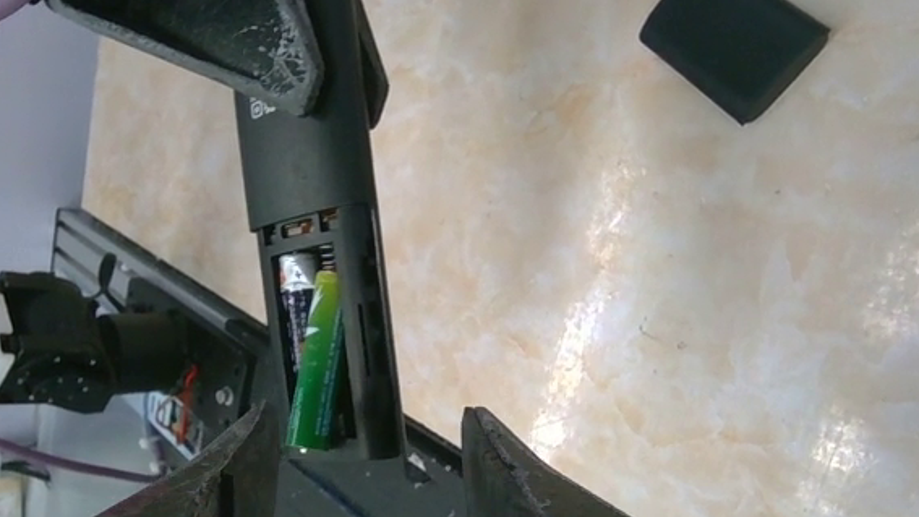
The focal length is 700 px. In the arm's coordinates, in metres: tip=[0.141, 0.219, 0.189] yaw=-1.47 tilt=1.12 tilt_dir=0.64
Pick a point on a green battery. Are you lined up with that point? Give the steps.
Green battery: pixel (313, 399)
Where the gripper would land if lowered vertically: (708, 381)
Error right in the picture ≈ -0.019 m
Error up in the picture ≈ 0.003 m
Picture right, in the arm's axes = (cos(yaw), sin(yaw)) = (cos(-1.47), sin(-1.47)) = (0.101, -0.995)
Picture up, in the arm's axes = (-sin(yaw), cos(yaw)) = (0.995, 0.101)
Move = error right · picture right + error up · picture up = -0.019 · (0.101, -0.995) + 0.003 · (0.995, 0.101) = (0.001, 0.019) m
Target = tip + move = (0.141, 0.219) + (0.001, 0.019) = (0.142, 0.238) m
Length of the move = √(0.001² + 0.019²) = 0.019 m
Lined up (within 0.02 m)? 0.019 < 0.02, so yes
